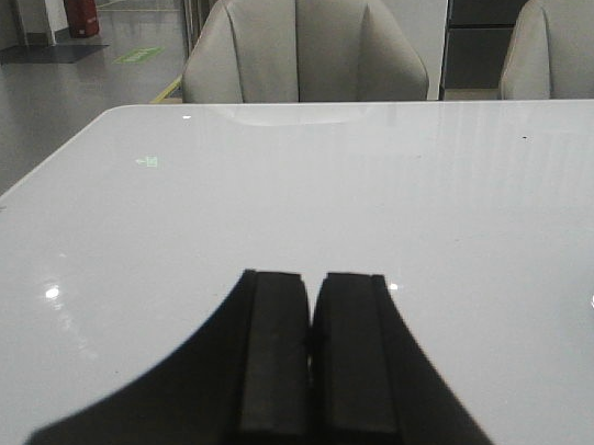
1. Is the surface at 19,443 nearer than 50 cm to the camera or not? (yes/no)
yes
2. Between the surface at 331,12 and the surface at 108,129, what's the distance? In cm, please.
54.7 cm
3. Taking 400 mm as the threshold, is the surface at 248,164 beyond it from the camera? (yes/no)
yes
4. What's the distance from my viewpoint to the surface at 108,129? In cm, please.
78.9 cm
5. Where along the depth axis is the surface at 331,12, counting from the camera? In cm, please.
109.1 cm
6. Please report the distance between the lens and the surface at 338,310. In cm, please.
10.0 cm
